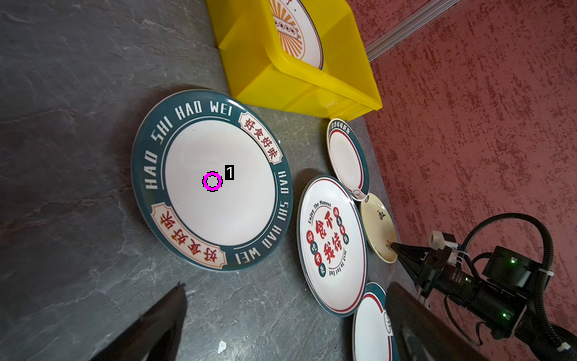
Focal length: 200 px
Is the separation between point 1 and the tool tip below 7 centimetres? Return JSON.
{"estimate": false}
